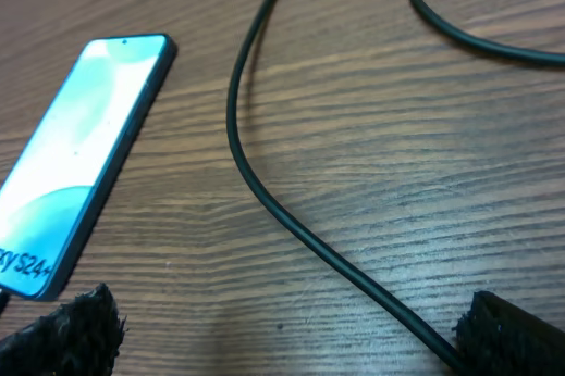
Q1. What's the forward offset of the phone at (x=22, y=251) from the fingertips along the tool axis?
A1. ~70 millimeters.

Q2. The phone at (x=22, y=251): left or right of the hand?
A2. Left.

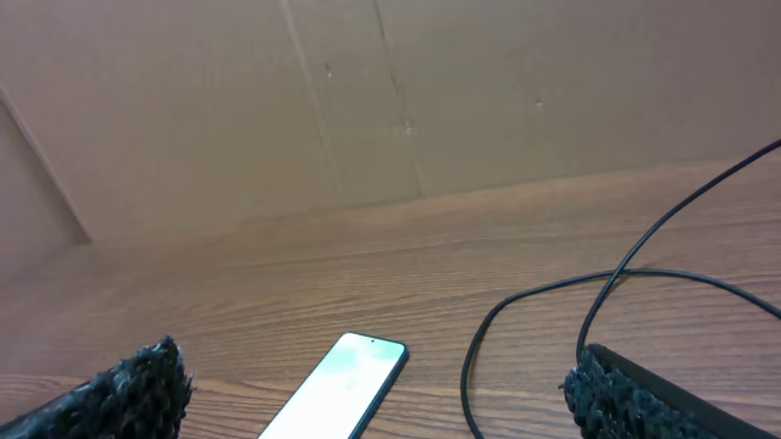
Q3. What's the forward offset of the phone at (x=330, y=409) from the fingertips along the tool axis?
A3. ~148 millimeters.

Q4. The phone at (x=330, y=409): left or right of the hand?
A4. Left.

